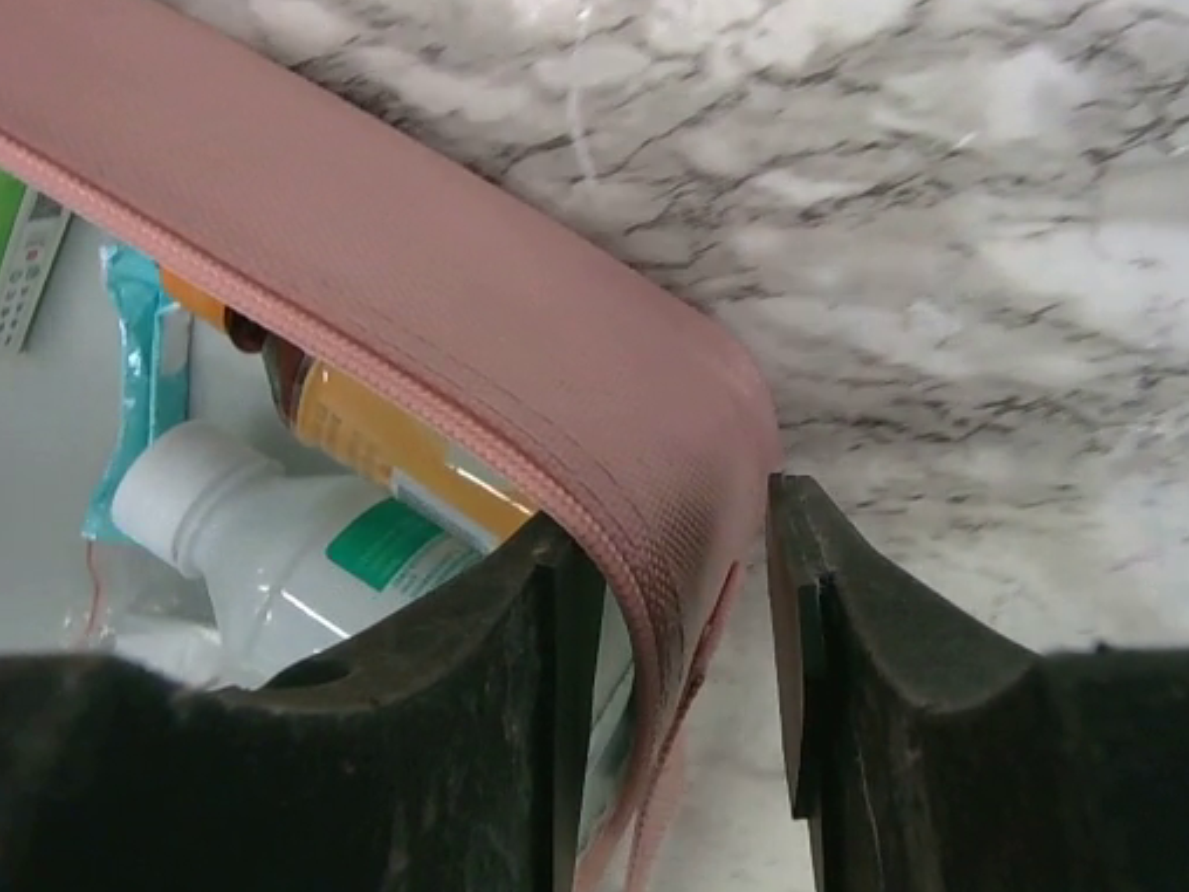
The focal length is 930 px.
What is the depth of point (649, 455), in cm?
13.3
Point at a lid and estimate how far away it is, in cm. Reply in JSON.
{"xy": [197, 460], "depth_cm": 18.8}
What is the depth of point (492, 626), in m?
0.084
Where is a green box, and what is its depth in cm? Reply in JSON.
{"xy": [19, 225], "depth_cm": 20.2}
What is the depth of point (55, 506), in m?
0.244
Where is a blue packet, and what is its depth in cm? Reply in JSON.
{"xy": [150, 319], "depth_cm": 20.6}
